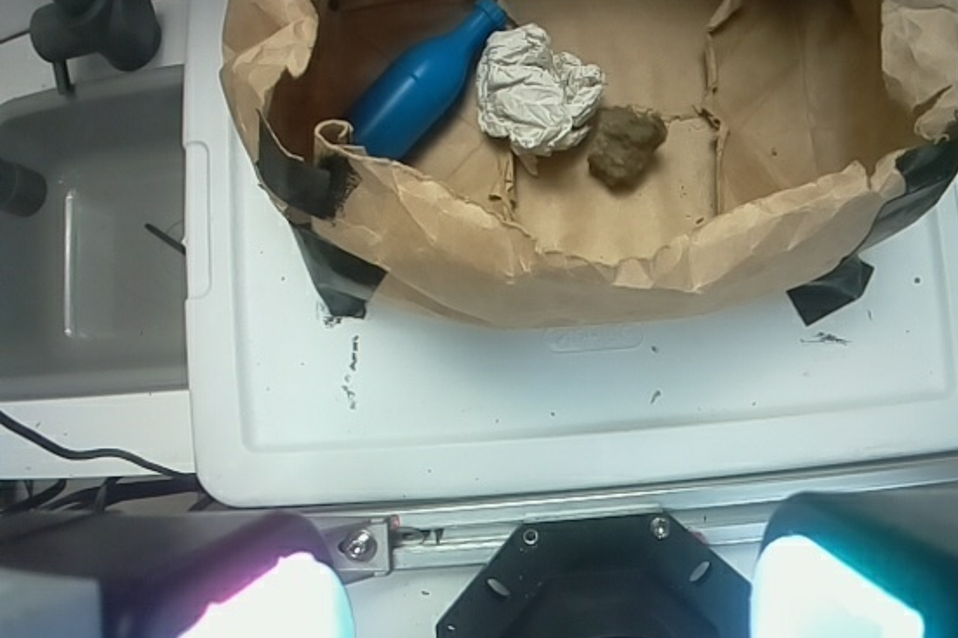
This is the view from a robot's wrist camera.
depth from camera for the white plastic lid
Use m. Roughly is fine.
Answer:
0.28
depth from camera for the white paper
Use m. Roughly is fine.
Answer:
0.26
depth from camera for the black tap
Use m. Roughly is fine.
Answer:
0.27
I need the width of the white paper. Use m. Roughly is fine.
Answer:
0.06
